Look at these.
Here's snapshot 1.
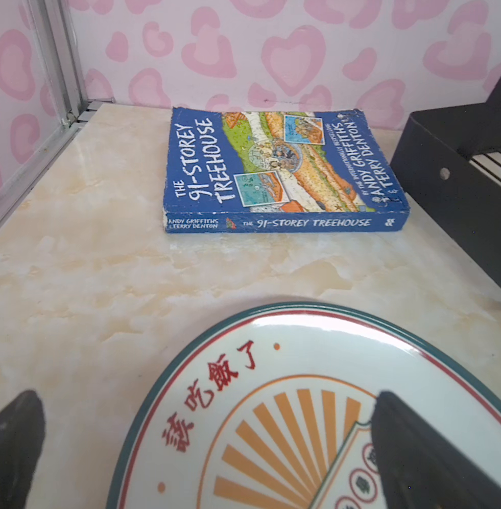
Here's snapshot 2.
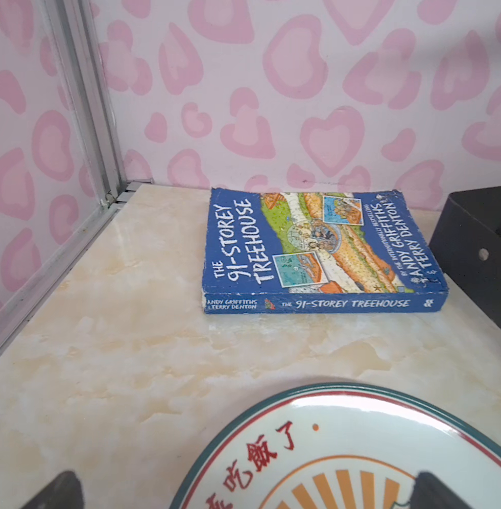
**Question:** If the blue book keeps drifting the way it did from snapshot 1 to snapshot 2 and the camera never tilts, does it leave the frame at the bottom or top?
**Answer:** bottom

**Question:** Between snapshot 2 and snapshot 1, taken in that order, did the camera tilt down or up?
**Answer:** down

